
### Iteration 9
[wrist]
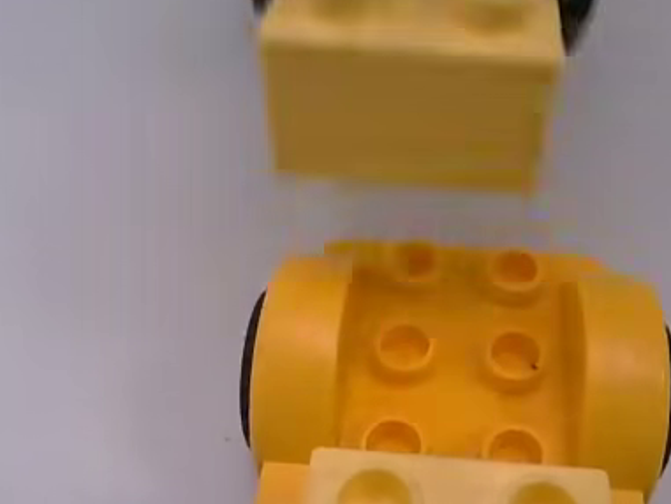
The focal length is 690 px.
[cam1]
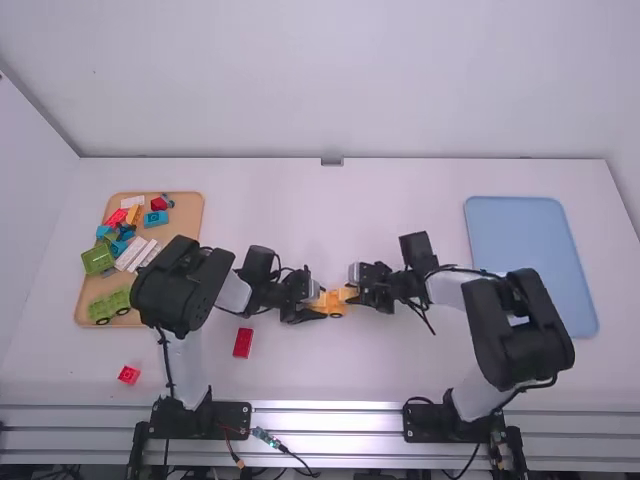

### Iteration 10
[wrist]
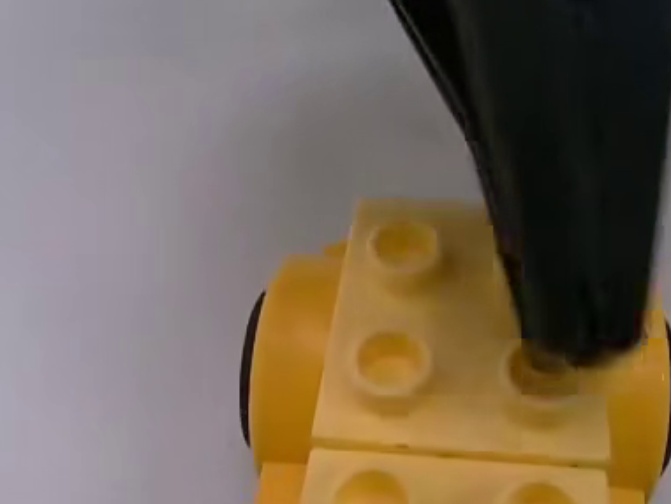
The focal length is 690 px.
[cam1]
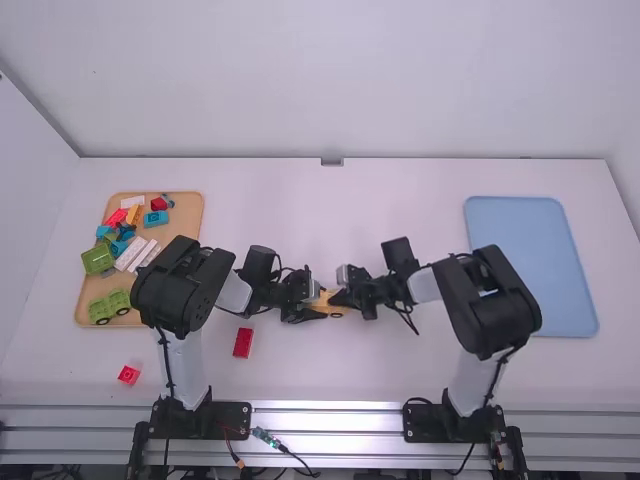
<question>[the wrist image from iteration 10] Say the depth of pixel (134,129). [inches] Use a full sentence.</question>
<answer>Measured from the camera, pixel (134,129) is 6.9 inches away.</answer>
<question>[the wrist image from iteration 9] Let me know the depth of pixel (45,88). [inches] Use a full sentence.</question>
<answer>The range from the camera to pixel (45,88) is 7.4 inches.</answer>
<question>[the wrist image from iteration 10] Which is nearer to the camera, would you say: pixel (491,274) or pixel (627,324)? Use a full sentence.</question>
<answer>Pixel (491,274) and pixel (627,324) differ in depth, and the closer of them is pixel (627,324).</answer>
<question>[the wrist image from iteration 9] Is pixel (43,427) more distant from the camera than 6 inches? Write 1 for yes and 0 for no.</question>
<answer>0</answer>
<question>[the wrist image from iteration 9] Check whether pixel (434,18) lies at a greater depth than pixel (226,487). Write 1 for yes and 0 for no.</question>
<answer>0</answer>
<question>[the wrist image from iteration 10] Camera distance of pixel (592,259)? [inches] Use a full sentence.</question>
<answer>Pixel (592,259) appears at a camera distance of 2.3 inches.</answer>
